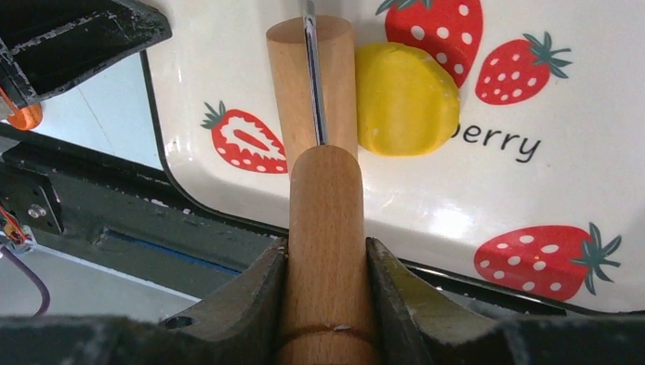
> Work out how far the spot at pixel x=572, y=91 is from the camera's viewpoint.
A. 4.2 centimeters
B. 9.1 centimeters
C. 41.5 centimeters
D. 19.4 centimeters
D
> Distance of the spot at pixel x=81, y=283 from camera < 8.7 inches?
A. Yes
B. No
B
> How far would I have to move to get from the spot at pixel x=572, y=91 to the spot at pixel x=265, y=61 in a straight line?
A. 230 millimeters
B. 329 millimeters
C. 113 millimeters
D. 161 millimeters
D
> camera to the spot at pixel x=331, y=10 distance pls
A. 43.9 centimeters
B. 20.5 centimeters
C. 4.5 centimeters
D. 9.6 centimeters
B
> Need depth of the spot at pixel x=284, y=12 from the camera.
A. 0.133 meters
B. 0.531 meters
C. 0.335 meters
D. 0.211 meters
D
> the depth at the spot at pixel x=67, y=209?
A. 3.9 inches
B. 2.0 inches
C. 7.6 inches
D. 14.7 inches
D
